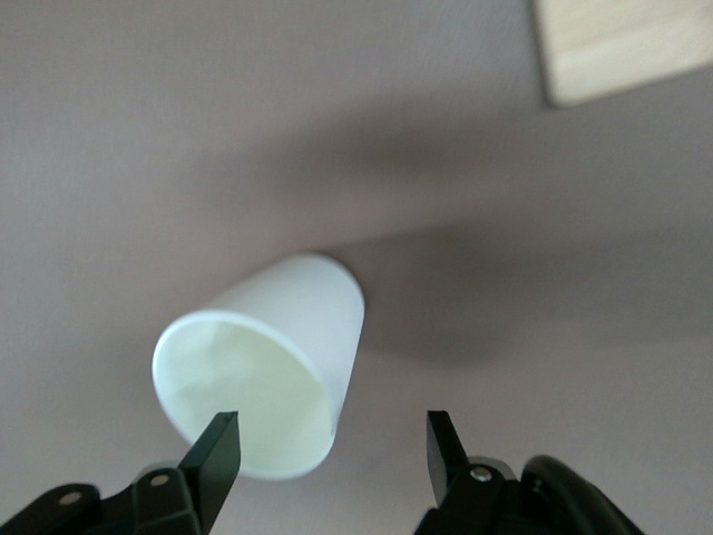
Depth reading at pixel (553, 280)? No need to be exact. 20 centimetres
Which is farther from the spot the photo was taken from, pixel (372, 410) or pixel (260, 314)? pixel (372, 410)
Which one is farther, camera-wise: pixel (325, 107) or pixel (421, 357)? pixel (421, 357)
